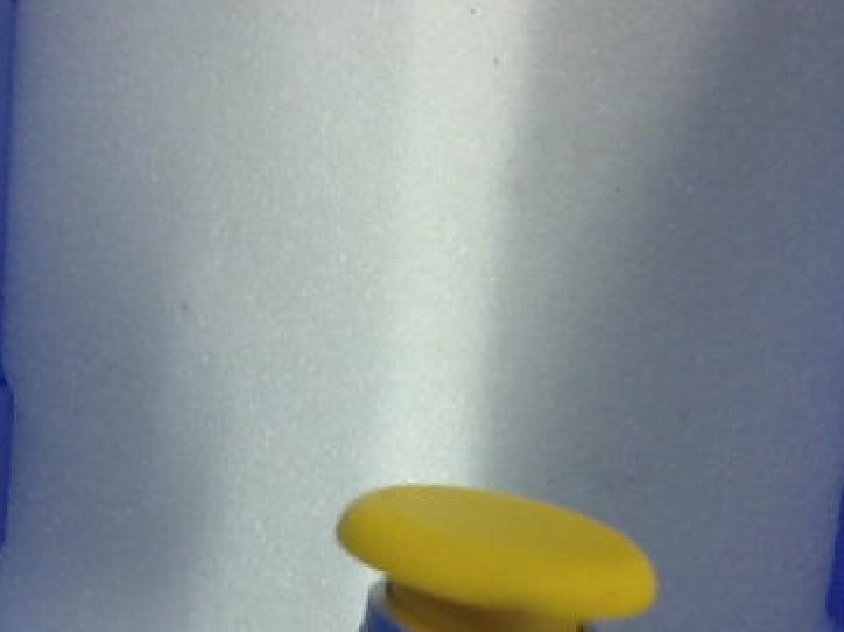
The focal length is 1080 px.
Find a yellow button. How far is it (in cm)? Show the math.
Position in the image: (493, 572)
Edges: (347, 546), (652, 600)
Apparent size = √((652 − 347)² + (600 − 546)²) = 310 px
Physical size ≈ 4.1 cm
Distance = focal length × physical size ÷ apparent size = 1080 × 4.1 ÷ 310 = 14.3 cm
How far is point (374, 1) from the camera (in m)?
0.205
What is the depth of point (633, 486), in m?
0.221
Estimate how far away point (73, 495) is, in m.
0.215
